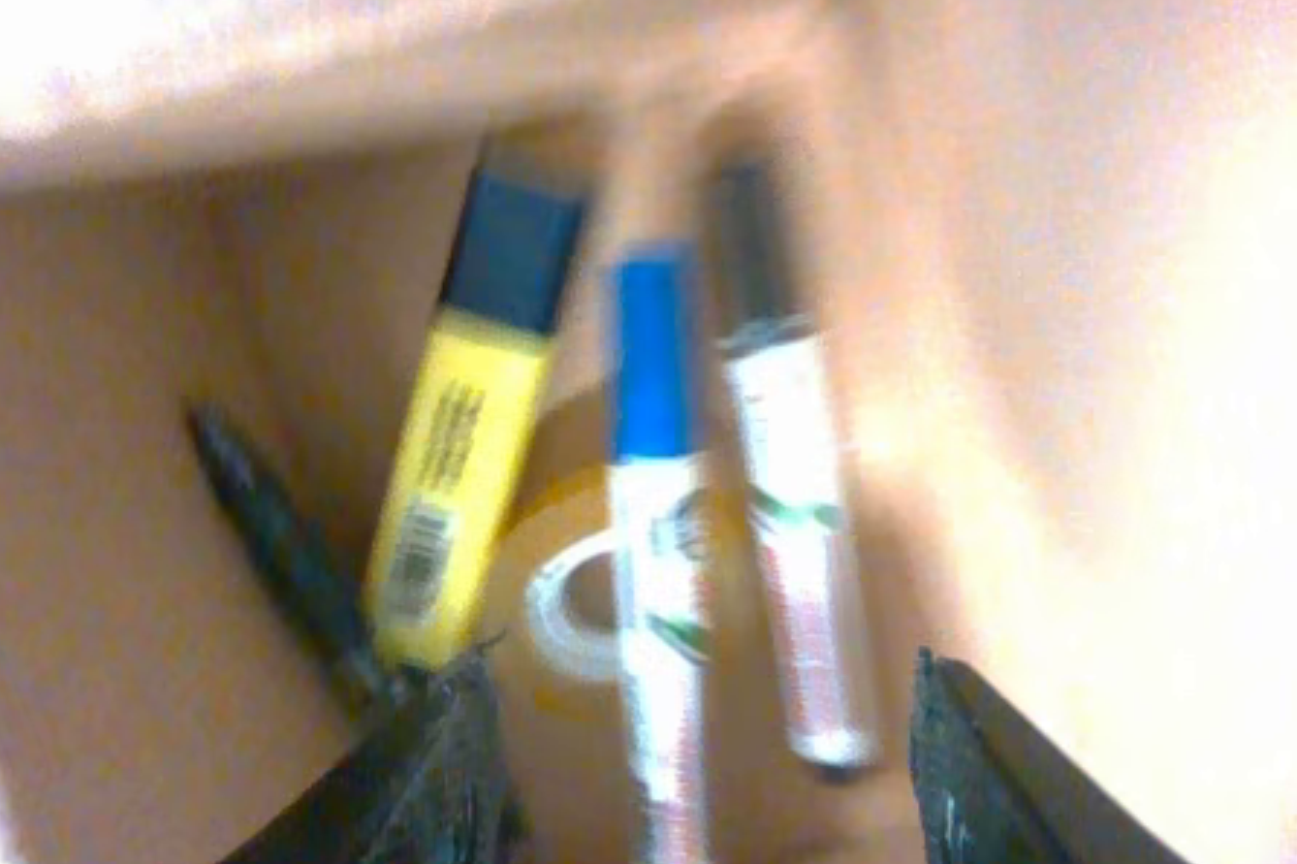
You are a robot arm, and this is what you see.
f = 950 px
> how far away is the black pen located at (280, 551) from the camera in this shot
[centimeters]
19.1 cm
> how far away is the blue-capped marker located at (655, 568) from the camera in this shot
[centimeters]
19.3 cm
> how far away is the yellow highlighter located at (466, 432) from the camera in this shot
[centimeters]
19.8 cm
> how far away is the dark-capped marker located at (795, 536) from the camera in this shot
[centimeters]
20.9 cm
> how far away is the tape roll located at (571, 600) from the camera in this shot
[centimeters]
21.3 cm
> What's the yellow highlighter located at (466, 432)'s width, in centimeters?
2.6 cm
